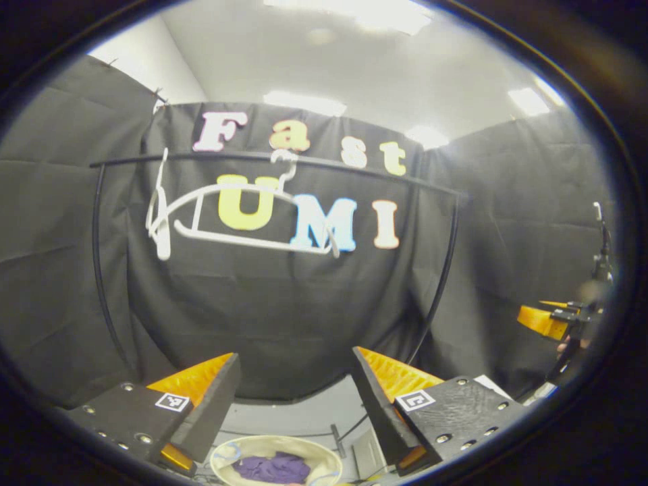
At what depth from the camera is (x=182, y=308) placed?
565mm

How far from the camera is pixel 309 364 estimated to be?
0.731 m

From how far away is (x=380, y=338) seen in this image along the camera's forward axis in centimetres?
84.1

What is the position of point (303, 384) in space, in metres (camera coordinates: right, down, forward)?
(-0.058, 0.685, 0.736)

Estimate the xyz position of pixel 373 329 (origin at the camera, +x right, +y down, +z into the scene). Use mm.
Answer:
(221, 408, 827)

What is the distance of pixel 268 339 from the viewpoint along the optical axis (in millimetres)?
669

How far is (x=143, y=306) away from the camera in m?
0.518

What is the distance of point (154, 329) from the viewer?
1.775ft

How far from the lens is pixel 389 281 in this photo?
808 mm

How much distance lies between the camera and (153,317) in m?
0.535
